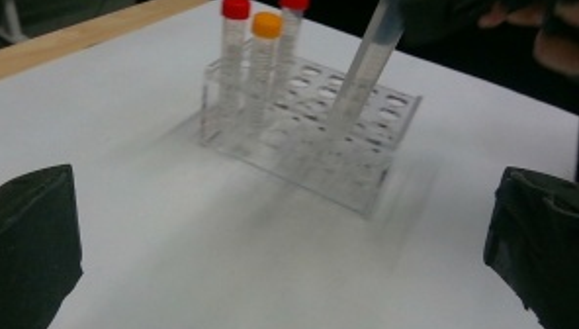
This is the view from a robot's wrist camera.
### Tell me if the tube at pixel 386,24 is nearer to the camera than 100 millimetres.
no

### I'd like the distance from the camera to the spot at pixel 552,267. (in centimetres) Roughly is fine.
approximately 8 centimetres

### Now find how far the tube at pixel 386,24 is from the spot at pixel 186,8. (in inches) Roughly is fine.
approximately 20 inches

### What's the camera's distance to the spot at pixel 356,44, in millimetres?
approximately 588 millimetres

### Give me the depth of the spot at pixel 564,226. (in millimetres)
approximately 75 millimetres

